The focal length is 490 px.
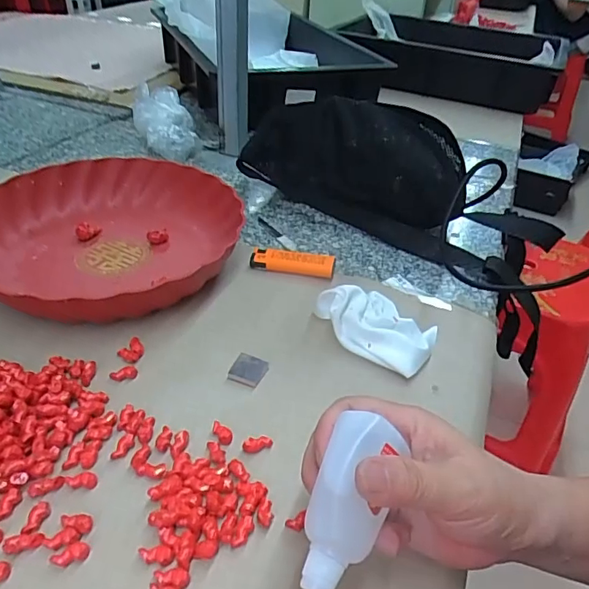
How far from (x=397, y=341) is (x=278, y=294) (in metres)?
0.124

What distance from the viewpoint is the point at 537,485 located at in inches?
9.96

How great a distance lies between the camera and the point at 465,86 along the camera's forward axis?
92.7cm

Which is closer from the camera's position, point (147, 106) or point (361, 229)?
point (361, 229)

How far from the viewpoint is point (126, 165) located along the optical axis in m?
0.549

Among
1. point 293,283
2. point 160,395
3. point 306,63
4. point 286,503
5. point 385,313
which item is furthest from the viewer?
point 306,63

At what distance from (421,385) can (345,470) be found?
0.537ft

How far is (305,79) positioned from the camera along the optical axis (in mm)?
767

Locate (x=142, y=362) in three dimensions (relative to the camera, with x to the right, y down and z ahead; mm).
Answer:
(-114, 51, 364)

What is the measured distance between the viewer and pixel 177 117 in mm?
688

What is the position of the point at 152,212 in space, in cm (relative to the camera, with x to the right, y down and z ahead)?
(-15.7, -9.0, 53.9)

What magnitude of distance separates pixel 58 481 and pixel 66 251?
26.2 cm

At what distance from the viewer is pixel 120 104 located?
820 mm

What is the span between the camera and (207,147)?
0.705m

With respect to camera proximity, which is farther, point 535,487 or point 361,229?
point 361,229

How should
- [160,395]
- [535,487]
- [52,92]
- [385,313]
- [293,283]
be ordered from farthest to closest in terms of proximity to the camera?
[52,92], [293,283], [385,313], [160,395], [535,487]

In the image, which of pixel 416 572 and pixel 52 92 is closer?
pixel 416 572

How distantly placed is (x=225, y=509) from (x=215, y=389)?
0.317ft

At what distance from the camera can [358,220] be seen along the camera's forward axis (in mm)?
528

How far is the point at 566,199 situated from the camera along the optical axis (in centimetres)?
228.2

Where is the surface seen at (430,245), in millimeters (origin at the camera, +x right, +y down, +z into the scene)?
(140, -51, 502)

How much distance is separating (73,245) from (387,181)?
32.5 cm

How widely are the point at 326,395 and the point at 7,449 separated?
0.666ft
